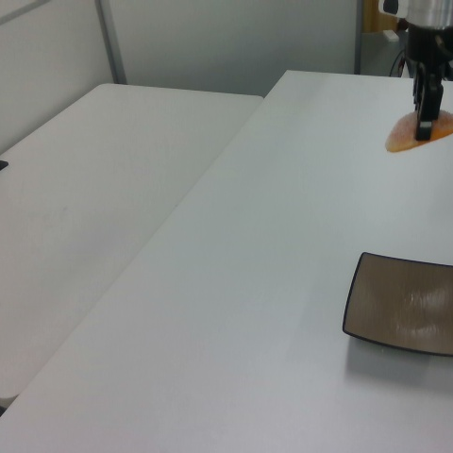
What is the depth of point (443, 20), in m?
0.806
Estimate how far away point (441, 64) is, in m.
0.847
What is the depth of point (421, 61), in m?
0.852
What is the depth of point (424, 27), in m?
0.832
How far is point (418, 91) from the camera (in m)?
0.886
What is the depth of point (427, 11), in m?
0.805
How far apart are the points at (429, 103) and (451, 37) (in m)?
0.096
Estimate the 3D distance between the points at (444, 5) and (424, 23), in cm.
3.5
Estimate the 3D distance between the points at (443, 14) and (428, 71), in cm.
8.3
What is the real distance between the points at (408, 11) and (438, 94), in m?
0.127
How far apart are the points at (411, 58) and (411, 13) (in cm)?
6.6
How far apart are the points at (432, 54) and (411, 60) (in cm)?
3.6
